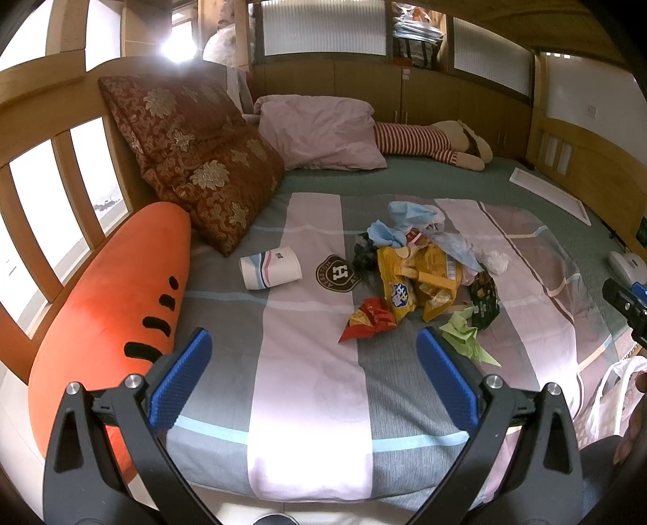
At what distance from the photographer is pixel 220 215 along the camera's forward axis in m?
0.45

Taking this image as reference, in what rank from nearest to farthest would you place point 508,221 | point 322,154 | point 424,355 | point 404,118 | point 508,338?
1. point 424,355
2. point 508,338
3. point 508,221
4. point 322,154
5. point 404,118

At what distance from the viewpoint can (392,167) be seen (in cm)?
85.9

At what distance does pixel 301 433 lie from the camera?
0.22 meters

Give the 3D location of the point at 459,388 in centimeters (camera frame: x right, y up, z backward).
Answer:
(5.0, -4.4, -6.5)

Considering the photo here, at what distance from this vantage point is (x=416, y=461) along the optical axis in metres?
0.18

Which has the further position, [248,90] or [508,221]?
[248,90]

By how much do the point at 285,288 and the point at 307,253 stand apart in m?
0.09

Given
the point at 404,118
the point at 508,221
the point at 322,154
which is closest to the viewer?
the point at 508,221

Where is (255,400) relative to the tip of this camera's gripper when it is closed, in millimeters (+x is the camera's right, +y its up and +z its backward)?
(-66, -126, -114)

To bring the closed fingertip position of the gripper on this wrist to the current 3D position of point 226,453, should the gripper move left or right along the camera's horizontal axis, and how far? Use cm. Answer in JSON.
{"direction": "left", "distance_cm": 9.1}

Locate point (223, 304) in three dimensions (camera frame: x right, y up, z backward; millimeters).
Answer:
(-139, -69, -362)

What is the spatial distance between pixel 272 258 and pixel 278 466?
28.7cm

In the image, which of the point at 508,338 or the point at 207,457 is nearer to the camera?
the point at 207,457

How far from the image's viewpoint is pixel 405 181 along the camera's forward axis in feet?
2.46

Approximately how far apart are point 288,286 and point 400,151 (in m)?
0.89

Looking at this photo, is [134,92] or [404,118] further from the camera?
[404,118]

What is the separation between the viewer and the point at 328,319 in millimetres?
340

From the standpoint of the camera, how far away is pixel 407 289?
0.31 m

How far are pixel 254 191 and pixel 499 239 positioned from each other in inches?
23.34

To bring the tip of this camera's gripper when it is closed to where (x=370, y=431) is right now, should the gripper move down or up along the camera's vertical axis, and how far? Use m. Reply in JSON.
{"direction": "down", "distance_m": 0.148}

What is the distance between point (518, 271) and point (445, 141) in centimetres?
82.1

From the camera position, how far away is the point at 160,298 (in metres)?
0.26

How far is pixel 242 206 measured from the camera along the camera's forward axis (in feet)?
1.58

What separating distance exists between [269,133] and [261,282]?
0.66 m

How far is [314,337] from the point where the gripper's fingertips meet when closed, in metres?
0.20

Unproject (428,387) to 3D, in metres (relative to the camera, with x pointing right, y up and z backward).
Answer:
(0.138, -0.153, -0.247)
